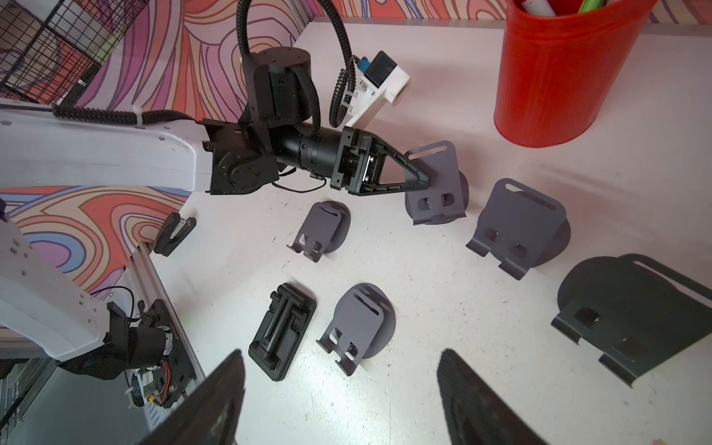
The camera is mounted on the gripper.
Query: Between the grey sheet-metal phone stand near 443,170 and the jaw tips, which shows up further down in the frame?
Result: the jaw tips
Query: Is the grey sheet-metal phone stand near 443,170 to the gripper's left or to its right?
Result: right
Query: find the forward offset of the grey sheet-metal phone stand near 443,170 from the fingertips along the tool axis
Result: 0.223 m
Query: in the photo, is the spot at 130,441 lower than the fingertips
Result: yes
